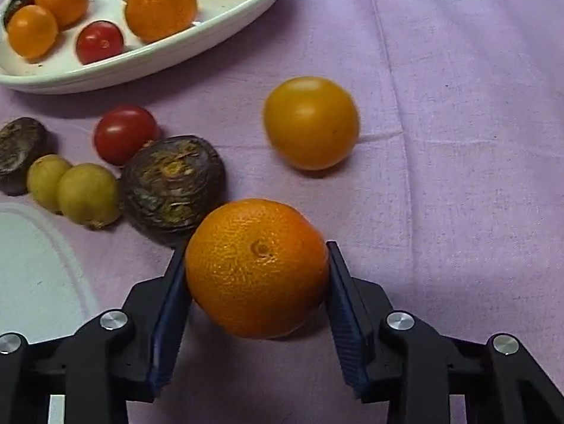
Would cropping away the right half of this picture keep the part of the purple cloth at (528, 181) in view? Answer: no
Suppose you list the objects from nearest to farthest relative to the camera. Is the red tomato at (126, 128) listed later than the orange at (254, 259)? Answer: yes
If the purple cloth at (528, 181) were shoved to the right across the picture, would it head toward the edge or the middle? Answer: the edge
